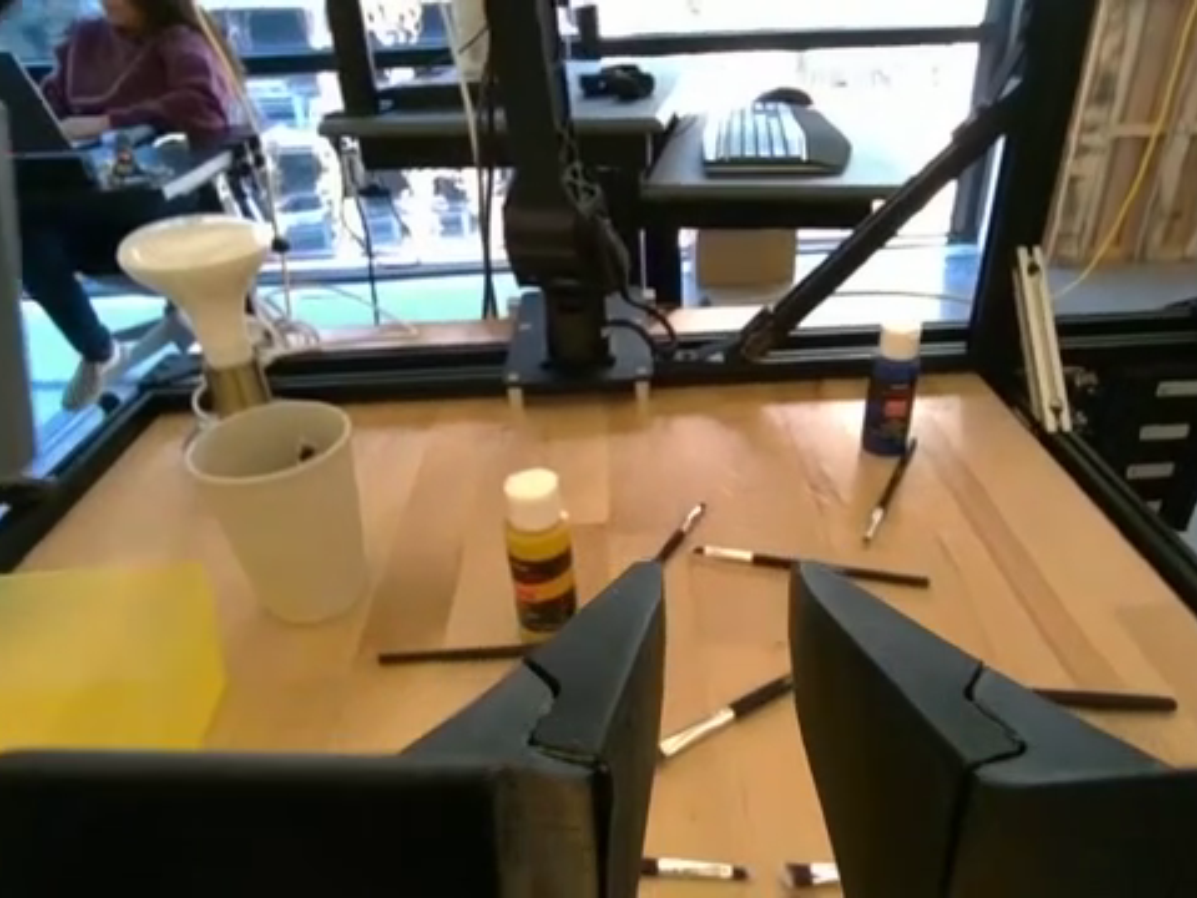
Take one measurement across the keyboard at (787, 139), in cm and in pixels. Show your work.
Actual size: about 20.7 cm
Endpoints: (704, 137), (846, 141)
Apparent size = sqrt((846 - 704)^2 + (141 - 137)^2) = 142 px
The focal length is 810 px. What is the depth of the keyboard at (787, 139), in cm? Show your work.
Distance = focal length * actual size / apparent size = 810 * 20.7 / 142 = 118.1 cm
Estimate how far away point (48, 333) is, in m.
2.878
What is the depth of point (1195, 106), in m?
3.017
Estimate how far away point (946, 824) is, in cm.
6.1
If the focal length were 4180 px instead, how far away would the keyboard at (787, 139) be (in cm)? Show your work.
Distance = focal length * actual size / apparent size = 4180 * 20.7 / 142 = 609.3 cm
